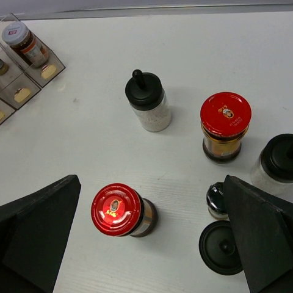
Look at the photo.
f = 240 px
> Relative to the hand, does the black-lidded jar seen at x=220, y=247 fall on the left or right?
right
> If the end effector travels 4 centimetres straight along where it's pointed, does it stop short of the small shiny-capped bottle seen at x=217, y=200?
yes
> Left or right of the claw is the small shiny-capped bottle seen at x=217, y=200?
right
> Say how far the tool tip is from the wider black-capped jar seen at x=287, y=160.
about 22.9 centimetres
